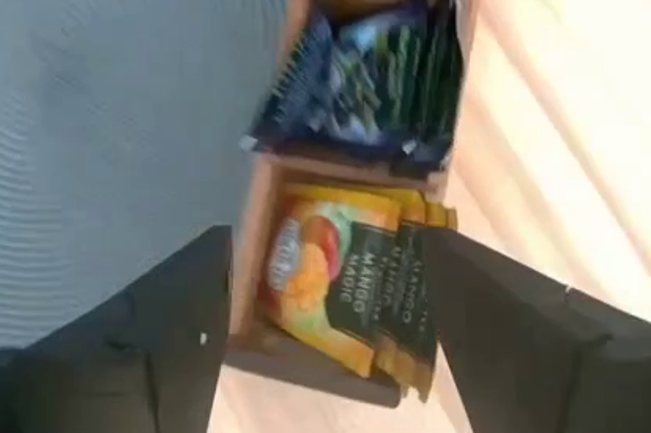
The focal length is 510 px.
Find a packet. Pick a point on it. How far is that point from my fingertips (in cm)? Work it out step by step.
Where the fingertips would meet: at (333, 246), depth: about 10.9 cm
Packet: at (336, 230), depth: about 20.5 cm
Forward = object depth - fingertip depth = 20.5 - 10.9 = 9.6 cm
Right of the fingertips: about 1.0 cm
Down from the fingertips: about 1.0 cm
Straight-line distance = sqrt(forward^2 + right^2 + down^2) = sqrt(9.6^2 + 1.0^2 + 1.0^2) = 9.7 cm
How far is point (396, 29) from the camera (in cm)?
20.4
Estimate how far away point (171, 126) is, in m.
0.27
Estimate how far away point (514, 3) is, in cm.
25.1
